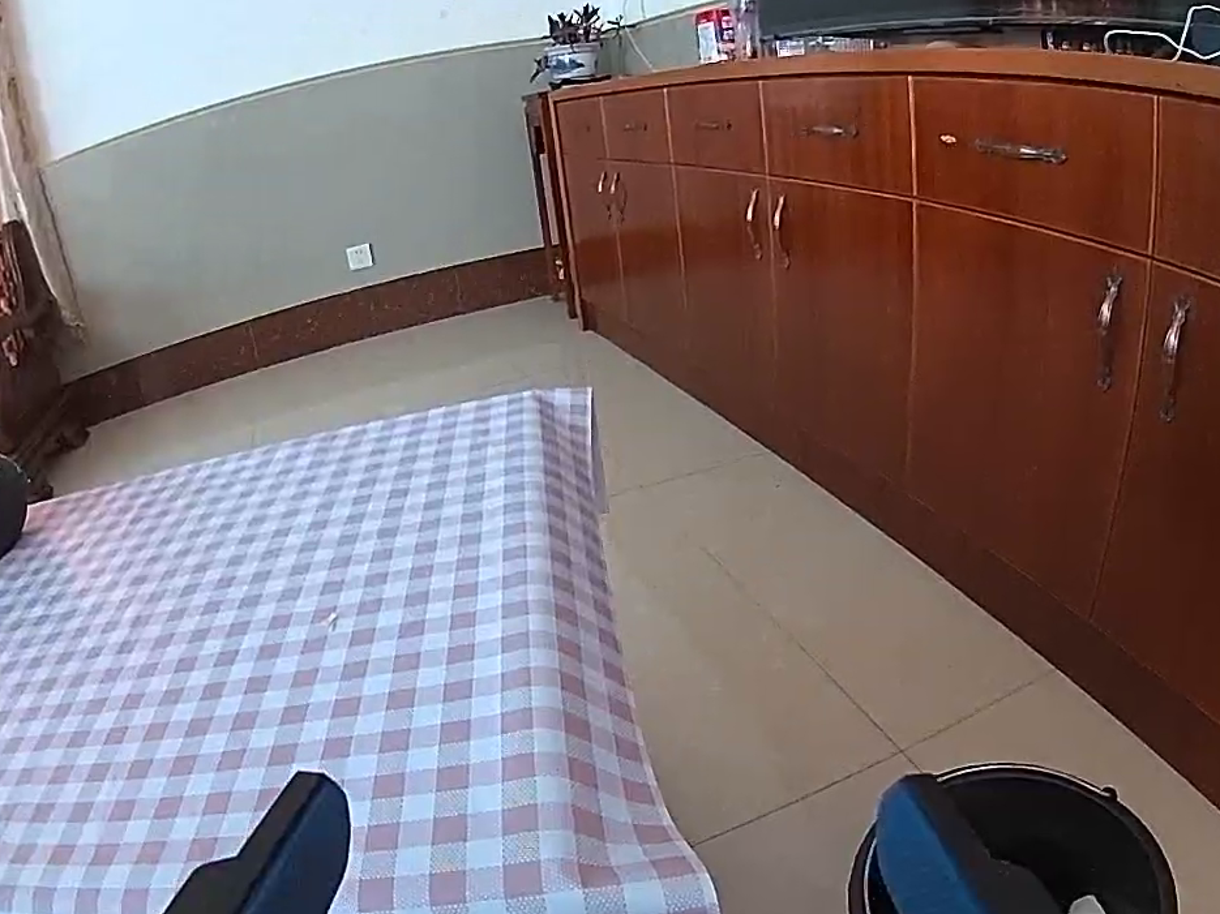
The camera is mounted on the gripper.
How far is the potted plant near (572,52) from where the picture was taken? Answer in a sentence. I'd say 221.1 cm.
